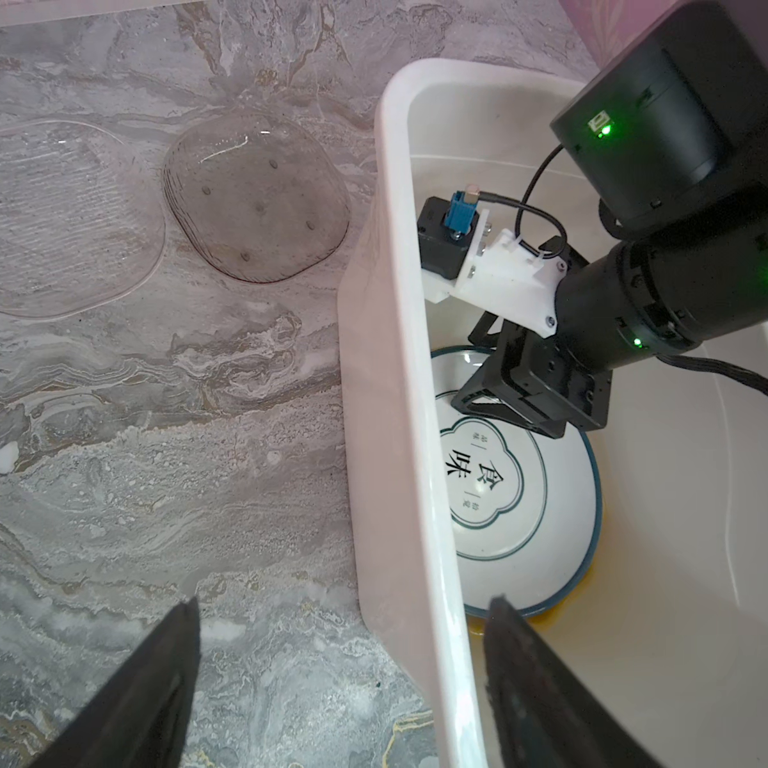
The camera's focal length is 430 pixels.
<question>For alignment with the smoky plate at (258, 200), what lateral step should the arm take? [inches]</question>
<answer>About 2.9in to the left.</answer>
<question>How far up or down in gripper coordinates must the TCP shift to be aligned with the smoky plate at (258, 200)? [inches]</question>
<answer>You'd move 1.9in up.</answer>
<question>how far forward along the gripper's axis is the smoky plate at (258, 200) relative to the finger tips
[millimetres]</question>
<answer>339mm ahead.</answer>
